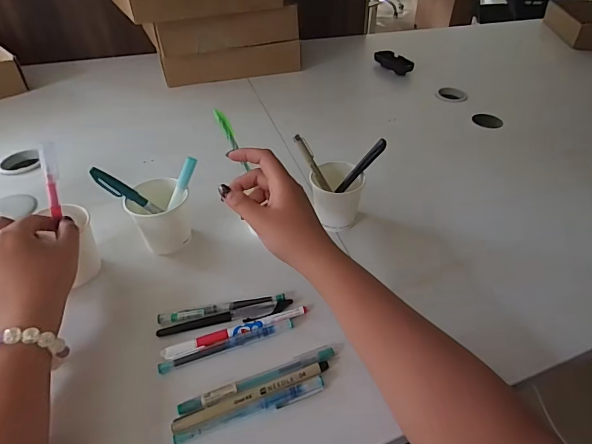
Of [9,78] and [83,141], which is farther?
[9,78]

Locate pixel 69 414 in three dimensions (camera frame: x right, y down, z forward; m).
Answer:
(-0.187, 0.160, 0.375)

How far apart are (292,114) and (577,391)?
123.0 centimetres

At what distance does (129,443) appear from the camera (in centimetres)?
35.9

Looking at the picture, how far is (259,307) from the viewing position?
446mm

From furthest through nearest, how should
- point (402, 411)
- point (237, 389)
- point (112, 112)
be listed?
point (112, 112) > point (237, 389) > point (402, 411)

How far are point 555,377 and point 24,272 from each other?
1504 millimetres

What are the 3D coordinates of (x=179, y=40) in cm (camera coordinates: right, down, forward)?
(-22.5, -35.9, 79.1)

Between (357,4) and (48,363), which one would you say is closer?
(48,363)

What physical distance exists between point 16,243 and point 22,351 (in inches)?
3.78

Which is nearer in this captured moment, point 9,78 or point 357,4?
point 9,78

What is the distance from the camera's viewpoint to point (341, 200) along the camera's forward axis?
0.518 metres

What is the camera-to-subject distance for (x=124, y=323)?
0.443 metres

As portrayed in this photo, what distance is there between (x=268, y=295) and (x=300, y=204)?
0.127 metres

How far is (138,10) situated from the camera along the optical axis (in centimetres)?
70.2

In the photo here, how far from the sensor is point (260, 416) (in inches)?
14.49

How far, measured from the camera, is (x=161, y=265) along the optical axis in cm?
50.1

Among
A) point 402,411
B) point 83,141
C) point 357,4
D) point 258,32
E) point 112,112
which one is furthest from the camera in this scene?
point 357,4

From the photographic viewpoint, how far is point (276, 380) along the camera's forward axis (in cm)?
38.3

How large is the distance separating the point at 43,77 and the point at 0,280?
648 millimetres

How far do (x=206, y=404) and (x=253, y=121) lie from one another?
51.9cm

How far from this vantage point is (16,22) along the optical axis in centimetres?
88.8

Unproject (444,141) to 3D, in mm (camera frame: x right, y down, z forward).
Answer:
(328, -177, 845)
